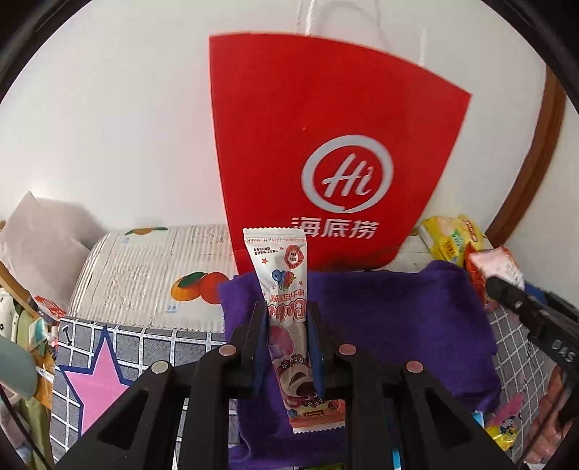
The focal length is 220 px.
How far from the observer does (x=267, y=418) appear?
0.174 meters

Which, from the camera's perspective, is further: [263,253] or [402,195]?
[402,195]

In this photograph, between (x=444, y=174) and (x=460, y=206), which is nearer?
(x=444, y=174)

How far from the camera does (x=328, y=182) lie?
0.188 m

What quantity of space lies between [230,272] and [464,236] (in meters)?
0.400

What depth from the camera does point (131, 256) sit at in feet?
0.975

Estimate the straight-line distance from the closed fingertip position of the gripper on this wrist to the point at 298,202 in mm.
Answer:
112

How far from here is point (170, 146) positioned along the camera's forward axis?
251 millimetres

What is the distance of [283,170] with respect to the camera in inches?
7.02

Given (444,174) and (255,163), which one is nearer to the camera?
(255,163)

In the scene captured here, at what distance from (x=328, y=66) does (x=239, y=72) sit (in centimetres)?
6.0

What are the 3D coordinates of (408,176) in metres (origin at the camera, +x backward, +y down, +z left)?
(-0.183, -0.073, -0.120)

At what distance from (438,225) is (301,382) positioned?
368 millimetres

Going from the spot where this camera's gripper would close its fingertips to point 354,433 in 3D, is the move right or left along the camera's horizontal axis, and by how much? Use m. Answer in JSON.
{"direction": "right", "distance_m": 0.018}

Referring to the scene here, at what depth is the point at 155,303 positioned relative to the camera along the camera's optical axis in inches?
9.99

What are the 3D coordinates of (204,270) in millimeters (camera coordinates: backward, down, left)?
(-298, 28, 114)

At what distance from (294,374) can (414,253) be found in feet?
1.124

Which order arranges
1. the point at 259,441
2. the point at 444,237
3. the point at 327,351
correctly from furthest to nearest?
the point at 444,237, the point at 259,441, the point at 327,351

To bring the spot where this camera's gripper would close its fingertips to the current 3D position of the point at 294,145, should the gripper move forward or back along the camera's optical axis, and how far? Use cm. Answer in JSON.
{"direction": "forward", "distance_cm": 3.0}

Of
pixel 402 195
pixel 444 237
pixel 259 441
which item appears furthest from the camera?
pixel 444 237

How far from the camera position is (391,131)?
0.487 ft

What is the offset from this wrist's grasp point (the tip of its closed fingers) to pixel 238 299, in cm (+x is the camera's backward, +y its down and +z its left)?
(-10.1, 1.7, 5.0)

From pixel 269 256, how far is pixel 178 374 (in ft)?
0.240

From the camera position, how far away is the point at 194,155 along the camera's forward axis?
0.268 meters

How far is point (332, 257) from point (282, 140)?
0.528 feet

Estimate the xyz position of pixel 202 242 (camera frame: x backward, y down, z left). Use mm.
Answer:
(-331, -15, 129)

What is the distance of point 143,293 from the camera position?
0.855 feet
